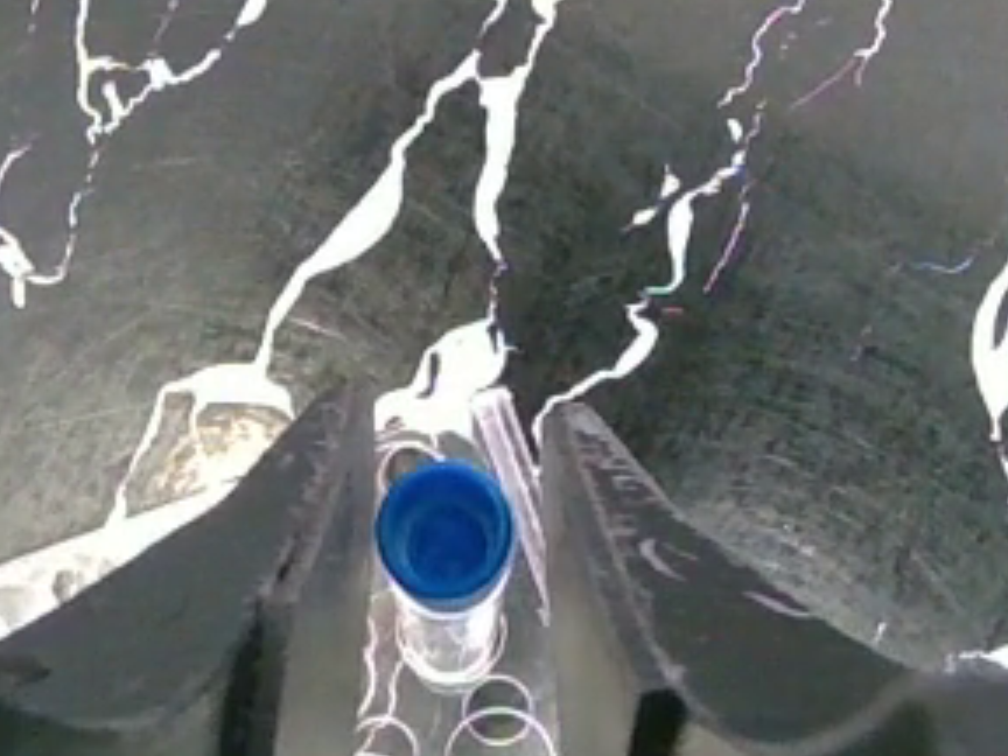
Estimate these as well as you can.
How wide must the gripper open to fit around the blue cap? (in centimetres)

1.3

